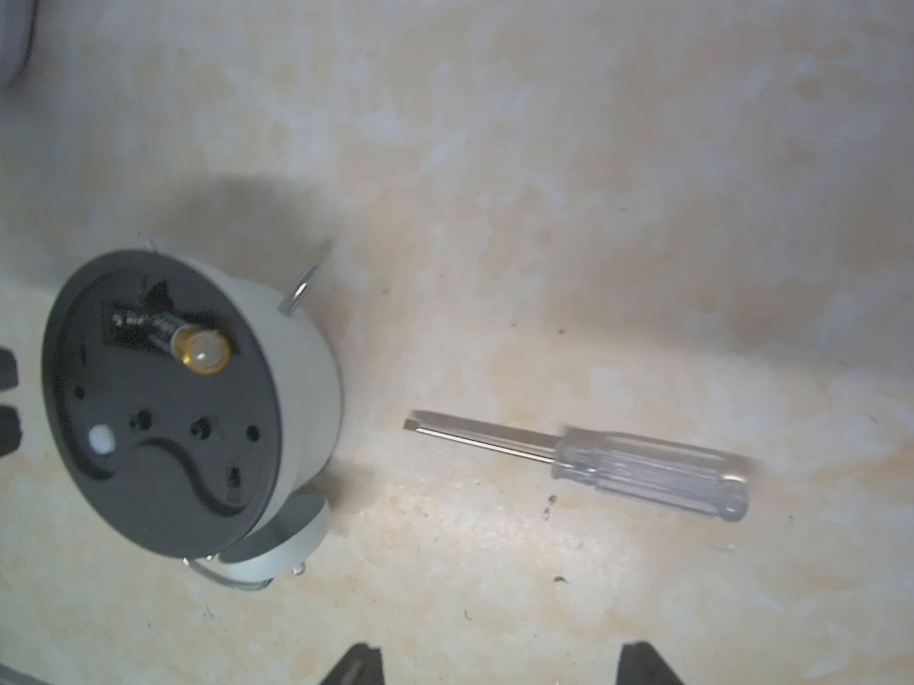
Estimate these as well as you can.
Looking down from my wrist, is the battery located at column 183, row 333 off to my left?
Yep.

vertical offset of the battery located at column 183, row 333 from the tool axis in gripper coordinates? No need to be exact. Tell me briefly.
Go 36 millimetres up.

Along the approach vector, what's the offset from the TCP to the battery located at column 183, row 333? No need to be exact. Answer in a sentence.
Moving straight along its axis, the tool tip reaches the level of the battery located at column 183, row 333 after 87 millimetres.

